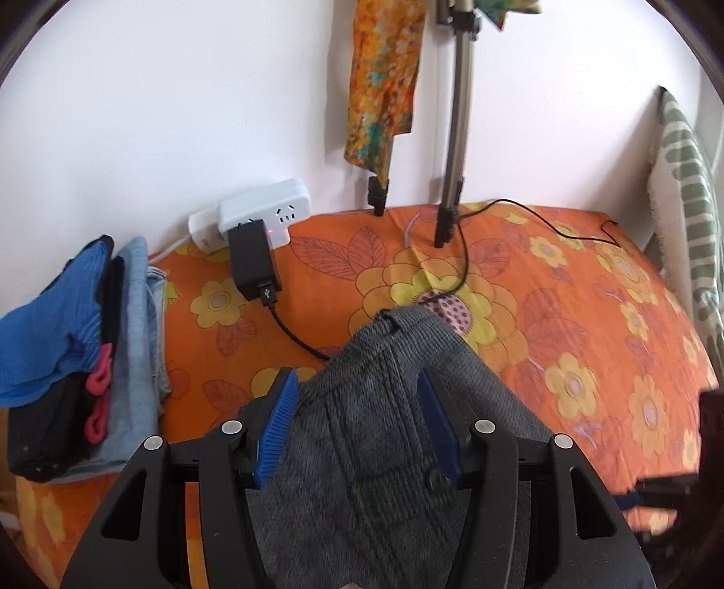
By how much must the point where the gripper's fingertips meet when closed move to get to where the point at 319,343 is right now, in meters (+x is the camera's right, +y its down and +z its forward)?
(-0.030, 0.001, 0.091)

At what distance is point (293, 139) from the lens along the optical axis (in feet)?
0.84

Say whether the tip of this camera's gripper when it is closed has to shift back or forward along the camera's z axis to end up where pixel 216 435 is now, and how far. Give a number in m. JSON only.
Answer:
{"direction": "back", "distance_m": 0.063}

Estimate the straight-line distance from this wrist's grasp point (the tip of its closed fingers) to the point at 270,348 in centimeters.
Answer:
11.3

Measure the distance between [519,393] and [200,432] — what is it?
0.25 metres

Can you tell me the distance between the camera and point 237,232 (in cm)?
23.5

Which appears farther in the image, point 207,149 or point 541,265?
point 541,265

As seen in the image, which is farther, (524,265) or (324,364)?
(524,265)

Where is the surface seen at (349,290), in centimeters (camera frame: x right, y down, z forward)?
(-0.7, -0.8, 25.9)

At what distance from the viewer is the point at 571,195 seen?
393 millimetres

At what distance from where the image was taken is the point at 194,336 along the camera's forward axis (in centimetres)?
22.5

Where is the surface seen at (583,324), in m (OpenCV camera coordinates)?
(0.250, 0.028, 0.232)

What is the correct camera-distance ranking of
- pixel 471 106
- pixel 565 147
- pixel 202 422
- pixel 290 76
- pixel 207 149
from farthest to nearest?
1. pixel 565 147
2. pixel 471 106
3. pixel 207 149
4. pixel 290 76
5. pixel 202 422

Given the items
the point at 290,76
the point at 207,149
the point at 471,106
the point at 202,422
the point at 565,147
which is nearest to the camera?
the point at 202,422

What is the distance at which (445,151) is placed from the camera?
0.30 m

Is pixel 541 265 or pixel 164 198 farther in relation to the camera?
pixel 541 265

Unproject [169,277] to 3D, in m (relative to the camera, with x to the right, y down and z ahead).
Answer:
(-0.224, -0.027, 0.276)

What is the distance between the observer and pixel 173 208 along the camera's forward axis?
0.883 feet

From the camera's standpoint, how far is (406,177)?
326 mm

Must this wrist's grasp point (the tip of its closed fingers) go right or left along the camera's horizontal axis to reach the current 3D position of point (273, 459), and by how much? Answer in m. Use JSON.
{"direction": "left", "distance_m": 0.025}

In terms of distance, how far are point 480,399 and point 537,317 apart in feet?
0.53

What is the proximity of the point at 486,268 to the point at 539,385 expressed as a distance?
140 millimetres

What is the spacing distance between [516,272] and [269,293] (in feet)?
0.87

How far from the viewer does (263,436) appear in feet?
0.23

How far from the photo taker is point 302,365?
0.684ft

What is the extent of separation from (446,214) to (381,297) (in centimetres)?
11.0

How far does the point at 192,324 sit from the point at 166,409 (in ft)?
0.28
